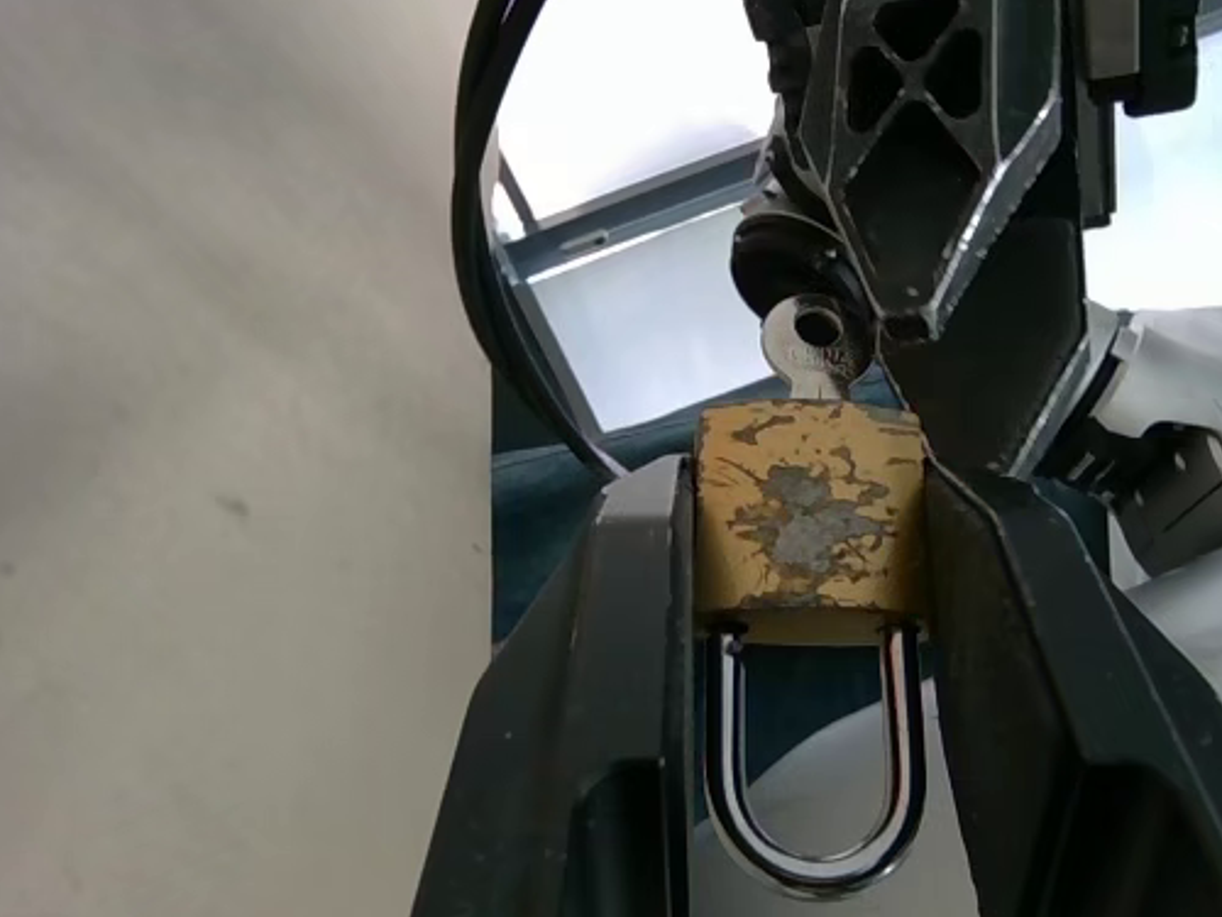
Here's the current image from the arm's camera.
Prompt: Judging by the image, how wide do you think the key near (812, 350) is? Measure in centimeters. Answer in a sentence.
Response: For the key near (812, 350), the width is 1.2 centimeters.

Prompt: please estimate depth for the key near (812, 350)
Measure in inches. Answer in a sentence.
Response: From where the picture was taken, the key near (812, 350) is about 4.3 inches away.

